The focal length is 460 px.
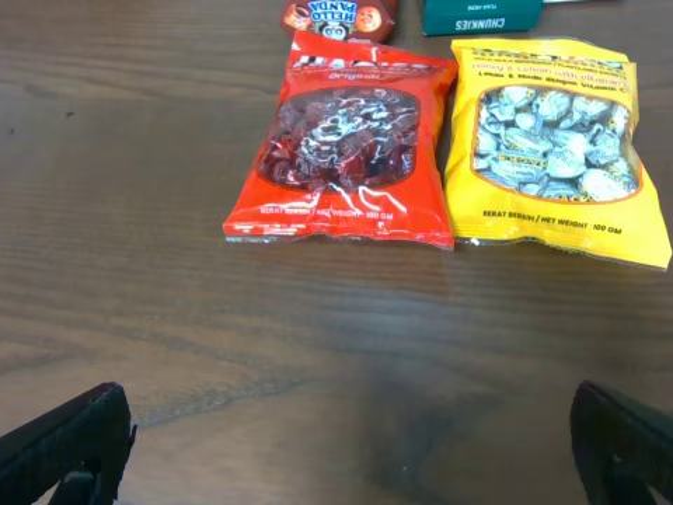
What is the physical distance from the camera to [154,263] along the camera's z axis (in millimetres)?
238

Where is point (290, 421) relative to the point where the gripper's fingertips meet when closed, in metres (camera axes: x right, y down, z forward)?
(-0.020, 0.036, 0.096)

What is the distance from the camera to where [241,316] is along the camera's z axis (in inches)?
8.58

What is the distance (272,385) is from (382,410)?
1.91 inches

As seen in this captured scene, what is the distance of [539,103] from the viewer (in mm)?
244

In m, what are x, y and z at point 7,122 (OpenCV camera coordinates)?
(-0.221, -0.087, 0.306)

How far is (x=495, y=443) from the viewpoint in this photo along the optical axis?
0.180 metres

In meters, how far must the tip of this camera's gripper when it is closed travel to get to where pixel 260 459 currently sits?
0.106

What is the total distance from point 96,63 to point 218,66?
0.308 feet

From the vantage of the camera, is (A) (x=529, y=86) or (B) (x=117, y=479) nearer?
(B) (x=117, y=479)

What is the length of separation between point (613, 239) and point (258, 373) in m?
0.175

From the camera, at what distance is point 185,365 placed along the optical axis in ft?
0.679

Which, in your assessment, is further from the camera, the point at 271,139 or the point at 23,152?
the point at 23,152

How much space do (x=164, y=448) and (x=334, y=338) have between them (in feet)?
0.275

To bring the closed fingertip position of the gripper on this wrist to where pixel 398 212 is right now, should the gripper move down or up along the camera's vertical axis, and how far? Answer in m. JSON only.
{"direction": "up", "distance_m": 0.053}

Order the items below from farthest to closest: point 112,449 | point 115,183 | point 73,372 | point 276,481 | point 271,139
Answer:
1. point 115,183
2. point 271,139
3. point 73,372
4. point 276,481
5. point 112,449

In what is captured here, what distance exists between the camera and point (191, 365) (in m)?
0.207

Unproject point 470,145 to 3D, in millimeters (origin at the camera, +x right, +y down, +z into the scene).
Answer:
(70, -56, 237)

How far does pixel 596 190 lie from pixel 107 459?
224 mm

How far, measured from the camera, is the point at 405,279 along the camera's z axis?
0.730 feet

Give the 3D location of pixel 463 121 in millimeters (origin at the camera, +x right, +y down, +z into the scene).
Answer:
(70, -72, 249)

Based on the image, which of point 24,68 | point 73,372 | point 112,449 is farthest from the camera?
point 24,68

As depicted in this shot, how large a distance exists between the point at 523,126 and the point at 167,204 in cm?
20.0

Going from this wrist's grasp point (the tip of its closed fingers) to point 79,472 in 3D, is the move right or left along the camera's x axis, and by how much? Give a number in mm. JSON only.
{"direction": "left", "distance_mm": 49}

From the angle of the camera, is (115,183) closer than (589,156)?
No

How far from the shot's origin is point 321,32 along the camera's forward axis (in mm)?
307

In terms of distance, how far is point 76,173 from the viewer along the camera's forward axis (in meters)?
0.276
